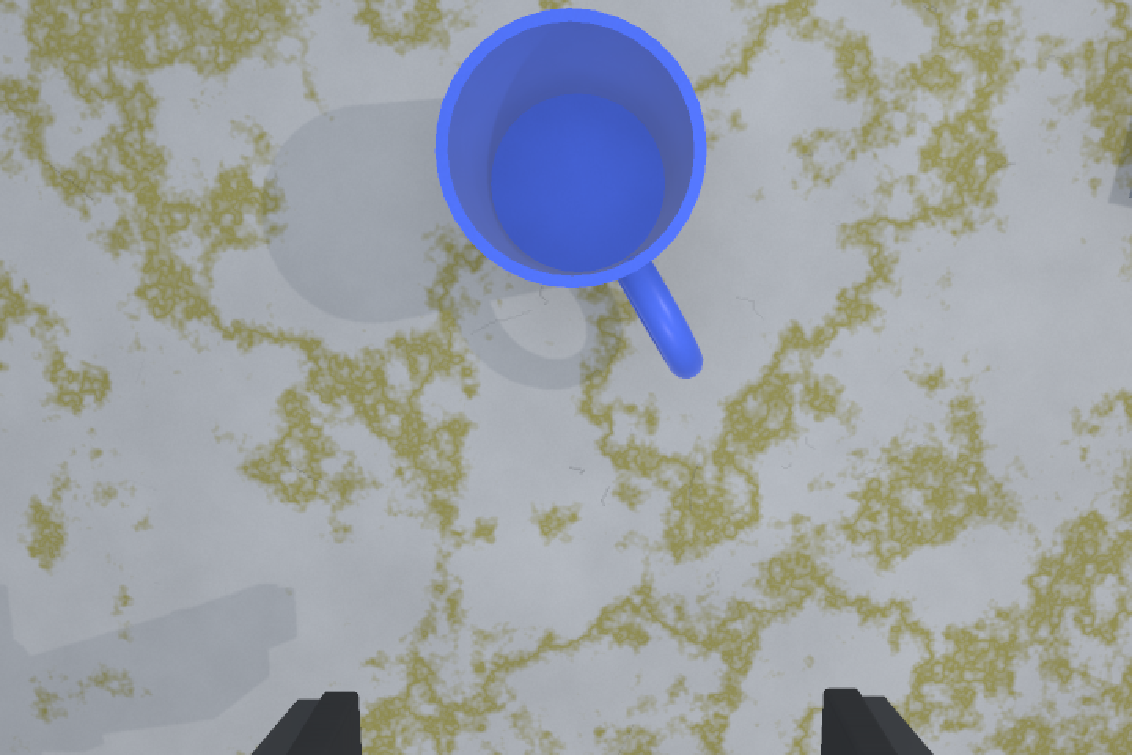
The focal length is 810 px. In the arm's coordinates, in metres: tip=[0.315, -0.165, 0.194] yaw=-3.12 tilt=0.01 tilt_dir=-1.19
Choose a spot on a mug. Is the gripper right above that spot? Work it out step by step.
Mug: pixel (577, 159)
Spot straight below the gripper: (593, 462)
Gap right in the image ≈ -0.005 m
Gap up in the image ≈ 0.107 m
Image right, in the arm's axes = (cos(yaw), sin(yaw)) = (cos(-3.12), sin(-3.12)) = (-1.000, -0.022)
Image up, in the arm's axes = (-sin(yaw), cos(yaw)) = (0.022, -1.000)
Move = gap right × image right + gap up × image up = -0.005 × (-1.000, -0.022) + 0.107 × (0.022, -1.000) = (0.007, -0.107) m
Goal = tip + move = (0.315, -0.165) + (0.007, -0.107) = (0.322, -0.272) m
Length of the move = √(0.007² + (-0.107)²) = 0.107 m
Lined up (within 0.02 m)? 0.107 ≥ 0.02, so no
